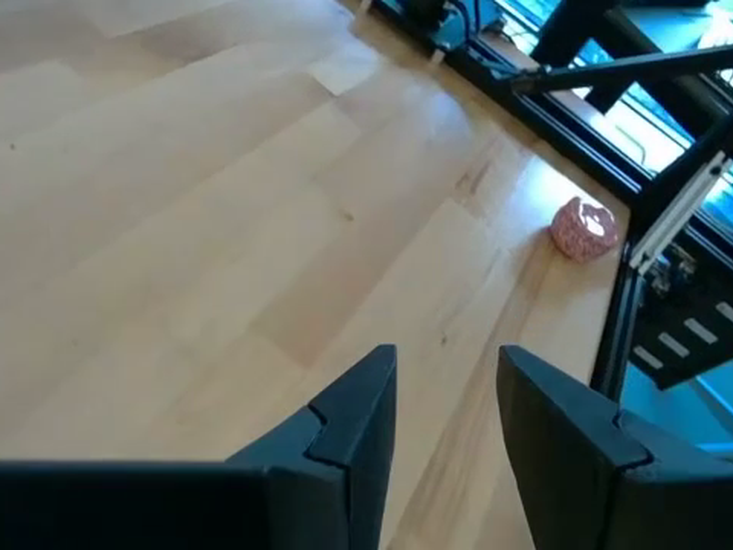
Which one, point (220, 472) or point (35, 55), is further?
point (35, 55)

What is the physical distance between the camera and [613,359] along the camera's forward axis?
420mm

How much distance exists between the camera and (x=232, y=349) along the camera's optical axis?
297 millimetres

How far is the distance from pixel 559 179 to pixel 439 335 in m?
0.304

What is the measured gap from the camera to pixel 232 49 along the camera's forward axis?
454 millimetres

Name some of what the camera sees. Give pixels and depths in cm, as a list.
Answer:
- pink ball (585, 229): 45.9 cm

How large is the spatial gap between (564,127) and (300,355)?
46.6cm

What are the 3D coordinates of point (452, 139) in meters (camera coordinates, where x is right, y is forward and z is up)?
(0.091, 0.514, 0.142)

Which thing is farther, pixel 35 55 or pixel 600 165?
pixel 600 165

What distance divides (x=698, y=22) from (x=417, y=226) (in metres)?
1.006

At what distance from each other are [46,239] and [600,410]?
0.312 meters

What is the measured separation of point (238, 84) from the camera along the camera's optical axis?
43.0 centimetres

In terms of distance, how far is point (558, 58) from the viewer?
904 mm

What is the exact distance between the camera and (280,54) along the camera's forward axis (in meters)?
0.478

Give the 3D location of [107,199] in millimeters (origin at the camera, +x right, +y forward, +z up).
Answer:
(-162, 321, 47)

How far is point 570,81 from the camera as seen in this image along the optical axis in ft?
1.770

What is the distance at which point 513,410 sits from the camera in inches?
3.56

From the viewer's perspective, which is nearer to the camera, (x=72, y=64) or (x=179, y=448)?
(x=179, y=448)
